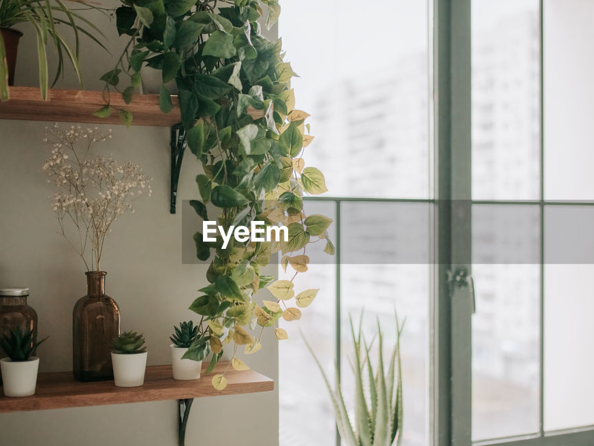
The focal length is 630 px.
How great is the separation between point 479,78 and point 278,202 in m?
1.12

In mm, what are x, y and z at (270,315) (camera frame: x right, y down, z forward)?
(-57, 196, 1331)

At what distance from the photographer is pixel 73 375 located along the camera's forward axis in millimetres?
1348

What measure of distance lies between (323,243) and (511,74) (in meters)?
0.92

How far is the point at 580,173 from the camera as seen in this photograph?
2.25 meters

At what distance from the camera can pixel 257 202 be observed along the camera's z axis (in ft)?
4.22

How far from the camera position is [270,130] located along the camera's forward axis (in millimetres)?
1297

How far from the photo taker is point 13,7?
1.20m

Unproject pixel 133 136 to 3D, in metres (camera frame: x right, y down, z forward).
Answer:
(-0.38, -0.20, 1.48)

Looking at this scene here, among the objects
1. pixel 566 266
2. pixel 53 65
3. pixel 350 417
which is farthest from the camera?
pixel 566 266

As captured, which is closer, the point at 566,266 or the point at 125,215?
the point at 125,215

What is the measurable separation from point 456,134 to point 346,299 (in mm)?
637

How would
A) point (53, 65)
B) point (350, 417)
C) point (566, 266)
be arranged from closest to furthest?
point (53, 65)
point (350, 417)
point (566, 266)

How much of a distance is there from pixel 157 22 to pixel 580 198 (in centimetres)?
168

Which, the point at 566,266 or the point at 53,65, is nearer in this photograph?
the point at 53,65

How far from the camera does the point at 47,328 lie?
1.40 meters

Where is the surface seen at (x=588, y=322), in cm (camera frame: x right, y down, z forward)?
(106, 36, 226)

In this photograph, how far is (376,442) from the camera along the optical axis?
1646 millimetres

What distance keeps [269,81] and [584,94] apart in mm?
1466

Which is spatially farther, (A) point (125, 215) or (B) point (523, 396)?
(B) point (523, 396)

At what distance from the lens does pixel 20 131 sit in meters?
1.40

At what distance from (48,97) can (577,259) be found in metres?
1.86

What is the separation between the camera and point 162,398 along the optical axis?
4.05ft
